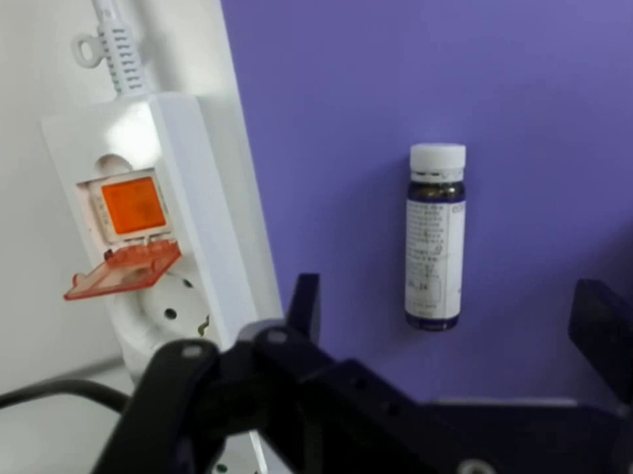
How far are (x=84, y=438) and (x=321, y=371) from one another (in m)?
0.236

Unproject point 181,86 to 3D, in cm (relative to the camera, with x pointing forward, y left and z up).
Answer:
(21.5, 5.8, 6.5)

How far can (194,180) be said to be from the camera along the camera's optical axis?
0.198m

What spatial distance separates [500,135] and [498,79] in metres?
0.022

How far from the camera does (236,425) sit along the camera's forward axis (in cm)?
11.7

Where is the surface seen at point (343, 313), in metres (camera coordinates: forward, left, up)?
(0.233, -0.013, -0.037)

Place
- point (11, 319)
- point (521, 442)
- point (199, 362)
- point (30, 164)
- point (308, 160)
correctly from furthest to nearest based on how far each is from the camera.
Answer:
point (11, 319)
point (30, 164)
point (308, 160)
point (199, 362)
point (521, 442)

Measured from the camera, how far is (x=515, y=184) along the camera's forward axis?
0.203 metres

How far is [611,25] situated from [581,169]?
5.7 centimetres

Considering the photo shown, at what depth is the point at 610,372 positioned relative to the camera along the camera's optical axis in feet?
0.427

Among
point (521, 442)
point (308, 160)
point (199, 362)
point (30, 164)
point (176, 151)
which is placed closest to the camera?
point (521, 442)

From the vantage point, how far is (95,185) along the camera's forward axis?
0.194 meters

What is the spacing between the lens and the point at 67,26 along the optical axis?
0.215 meters

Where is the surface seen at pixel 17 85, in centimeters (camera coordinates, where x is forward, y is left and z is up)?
(22.5, 13.0, 6.7)

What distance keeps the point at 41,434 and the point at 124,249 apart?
15.2 cm

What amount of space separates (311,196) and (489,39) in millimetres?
99

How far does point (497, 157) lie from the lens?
0.661 feet

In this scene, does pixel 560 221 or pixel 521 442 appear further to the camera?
pixel 560 221

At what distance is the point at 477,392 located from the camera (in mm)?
233

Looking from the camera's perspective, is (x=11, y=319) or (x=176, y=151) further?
(x=11, y=319)

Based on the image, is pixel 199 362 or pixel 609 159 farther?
pixel 609 159

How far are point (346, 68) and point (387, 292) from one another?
0.102 meters

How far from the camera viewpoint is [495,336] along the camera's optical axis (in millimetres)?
224
